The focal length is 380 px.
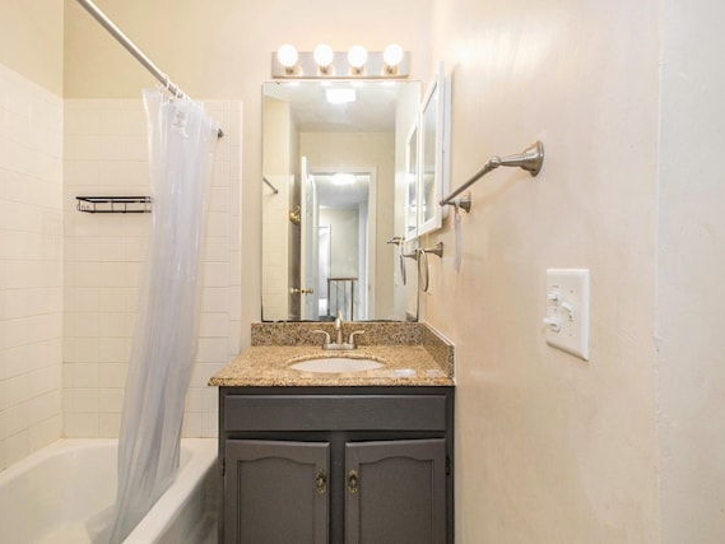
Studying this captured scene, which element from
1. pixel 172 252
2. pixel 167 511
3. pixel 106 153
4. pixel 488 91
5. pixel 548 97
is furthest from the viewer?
pixel 106 153

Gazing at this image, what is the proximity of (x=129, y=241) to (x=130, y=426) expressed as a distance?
0.82 meters

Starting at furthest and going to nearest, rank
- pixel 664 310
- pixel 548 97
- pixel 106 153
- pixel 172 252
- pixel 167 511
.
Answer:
pixel 106 153
pixel 172 252
pixel 167 511
pixel 548 97
pixel 664 310

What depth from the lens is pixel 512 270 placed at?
0.79m

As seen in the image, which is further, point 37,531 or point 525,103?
point 37,531

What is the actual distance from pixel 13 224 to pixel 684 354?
6.80 ft

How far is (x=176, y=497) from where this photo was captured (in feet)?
4.39

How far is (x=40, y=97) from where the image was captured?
1.66 metres

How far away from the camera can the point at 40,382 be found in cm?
168

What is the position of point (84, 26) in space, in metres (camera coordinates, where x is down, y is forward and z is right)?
(-1.12, 1.79, -1.27)

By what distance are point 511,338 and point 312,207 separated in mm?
1286

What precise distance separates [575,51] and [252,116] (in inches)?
61.7

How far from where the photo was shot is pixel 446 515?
4.20 feet

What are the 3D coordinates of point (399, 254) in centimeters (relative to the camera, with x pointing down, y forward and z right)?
(-9, 186, 18)

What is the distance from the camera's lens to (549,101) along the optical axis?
2.11ft

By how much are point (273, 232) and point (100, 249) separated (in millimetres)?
785

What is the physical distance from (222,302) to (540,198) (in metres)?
1.52

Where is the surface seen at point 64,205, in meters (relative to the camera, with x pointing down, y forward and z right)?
(-0.30, 1.78, -1.34)

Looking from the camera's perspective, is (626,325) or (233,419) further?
(233,419)

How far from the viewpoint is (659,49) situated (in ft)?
1.31

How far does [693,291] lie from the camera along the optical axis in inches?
15.6

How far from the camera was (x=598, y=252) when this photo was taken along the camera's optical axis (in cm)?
51
